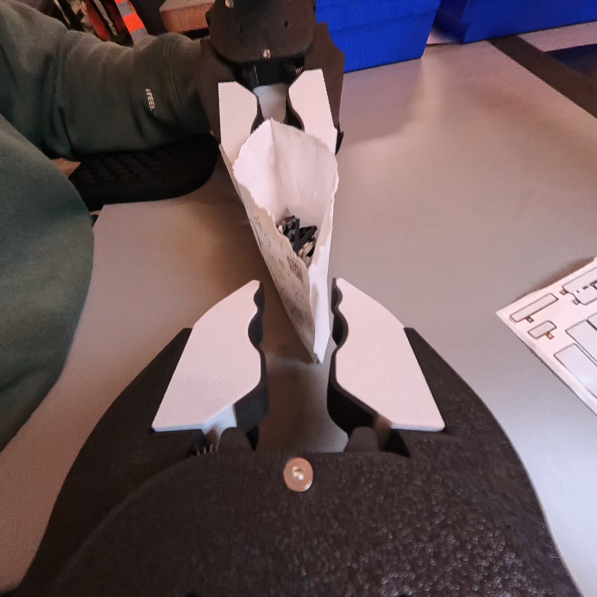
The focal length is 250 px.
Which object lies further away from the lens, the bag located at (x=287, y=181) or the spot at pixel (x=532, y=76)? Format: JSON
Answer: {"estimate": "spot at pixel (x=532, y=76)"}
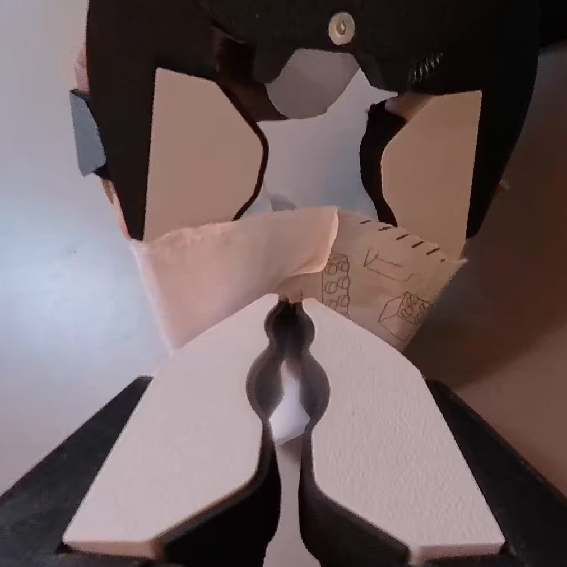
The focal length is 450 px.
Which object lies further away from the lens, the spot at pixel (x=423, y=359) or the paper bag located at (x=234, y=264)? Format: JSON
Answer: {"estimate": "spot at pixel (x=423, y=359)"}
